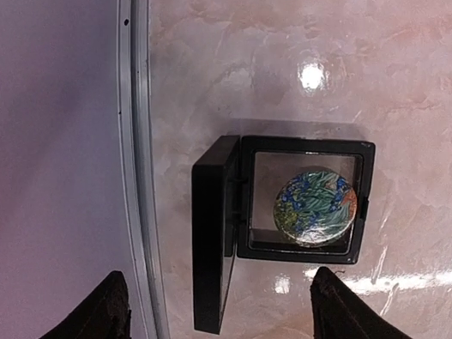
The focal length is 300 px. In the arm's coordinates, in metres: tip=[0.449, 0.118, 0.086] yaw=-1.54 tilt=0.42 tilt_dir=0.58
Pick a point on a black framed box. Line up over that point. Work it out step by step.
Black framed box: pixel (245, 233)
Where the gripper would land: (221, 279)
Offset right in the image ≈ -0.001 m
Offset up in the image ≈ -0.010 m, after correcting for the viewing angle (in raw pixels, the point is above the landing spot)
Image right, in the arm's axes = (cos(yaw), sin(yaw)) = (cos(-1.54), sin(-1.54)) = (0.031, -1.000)
Image up, in the arm's axes = (-sin(yaw), cos(yaw)) = (1.000, 0.031)
Move = offset right × image right + offset up × image up = -0.001 × (0.031, -1.000) + (-0.010) × (1.000, 0.031) = (-0.010, 0.001) m
Target = tip + move = (0.449, 0.118) + (-0.010, 0.001) = (0.439, 0.119) m
Length of the move = √((-0.010)² + 0.001²) = 0.010 m
Lined up to begin with (within 0.02 m)? 0.010 < 0.02, so yes
